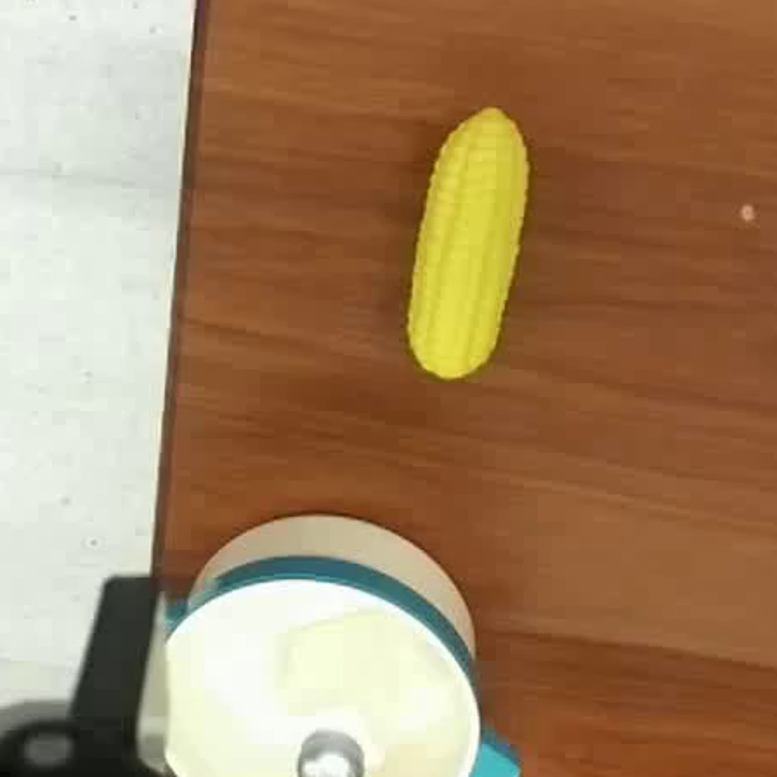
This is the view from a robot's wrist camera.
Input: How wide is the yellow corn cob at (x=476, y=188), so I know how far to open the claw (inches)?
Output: ~1.2 in
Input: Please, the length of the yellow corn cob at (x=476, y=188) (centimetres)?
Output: ~8.6 cm
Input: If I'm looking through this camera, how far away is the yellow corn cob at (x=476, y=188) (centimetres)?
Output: ~39.4 cm
